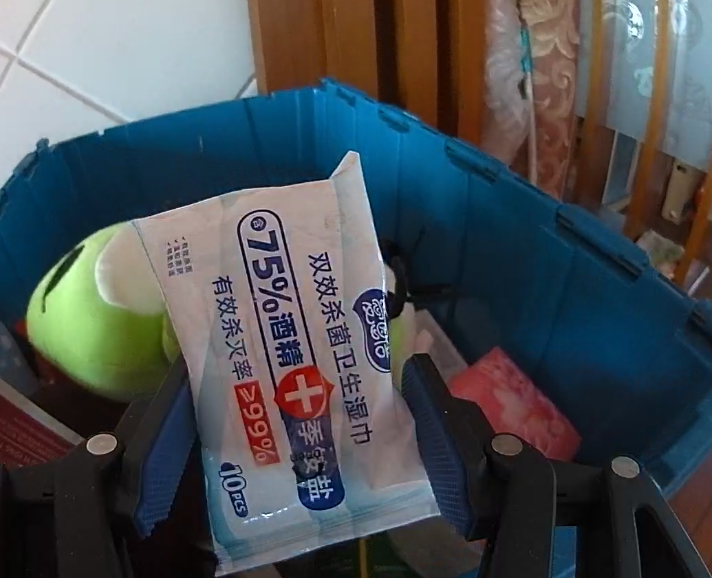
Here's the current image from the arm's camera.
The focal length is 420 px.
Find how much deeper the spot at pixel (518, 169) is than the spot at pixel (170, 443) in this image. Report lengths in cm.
It's 89.3 centimeters deeper.
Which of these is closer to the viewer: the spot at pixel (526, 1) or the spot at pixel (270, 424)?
The spot at pixel (270, 424) is nearer.
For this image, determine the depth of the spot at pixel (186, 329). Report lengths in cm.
10.2 centimeters, roughly.
